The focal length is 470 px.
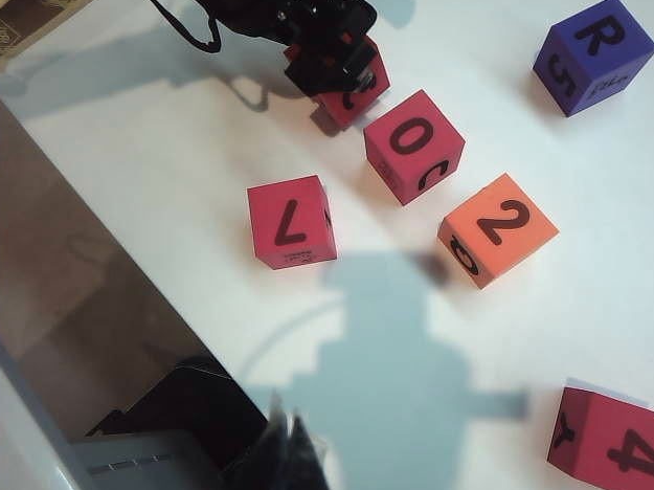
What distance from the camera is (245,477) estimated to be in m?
0.08

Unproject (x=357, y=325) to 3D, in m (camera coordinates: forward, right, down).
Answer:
(0.350, 0.022, 0.059)

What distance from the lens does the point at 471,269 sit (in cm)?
33.0

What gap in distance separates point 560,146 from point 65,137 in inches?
16.21

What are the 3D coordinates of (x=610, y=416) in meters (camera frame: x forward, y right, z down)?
(0.269, 0.161, 0.097)

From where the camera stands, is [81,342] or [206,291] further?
[81,342]

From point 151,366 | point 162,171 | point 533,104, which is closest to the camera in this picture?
point 533,104

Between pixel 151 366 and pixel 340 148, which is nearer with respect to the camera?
pixel 340 148

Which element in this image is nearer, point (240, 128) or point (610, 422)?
point (610, 422)

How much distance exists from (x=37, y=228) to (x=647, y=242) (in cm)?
135.2

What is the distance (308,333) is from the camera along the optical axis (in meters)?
0.35

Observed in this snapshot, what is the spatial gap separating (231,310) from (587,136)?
301 millimetres

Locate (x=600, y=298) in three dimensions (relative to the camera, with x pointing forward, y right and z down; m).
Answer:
(0.332, 0.191, 0.038)

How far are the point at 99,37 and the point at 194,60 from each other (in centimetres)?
9.9

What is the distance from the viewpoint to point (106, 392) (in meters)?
1.14

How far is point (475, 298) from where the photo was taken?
34.3 centimetres

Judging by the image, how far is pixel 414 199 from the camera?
0.37 meters

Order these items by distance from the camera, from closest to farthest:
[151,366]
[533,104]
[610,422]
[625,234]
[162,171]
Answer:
1. [610,422]
2. [625,234]
3. [533,104]
4. [162,171]
5. [151,366]

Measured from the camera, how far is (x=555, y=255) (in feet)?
1.12

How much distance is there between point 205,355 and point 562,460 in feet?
3.06

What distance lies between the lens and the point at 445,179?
0.37 metres

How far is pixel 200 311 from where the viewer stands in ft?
1.21

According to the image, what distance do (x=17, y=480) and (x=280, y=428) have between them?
0.35 metres
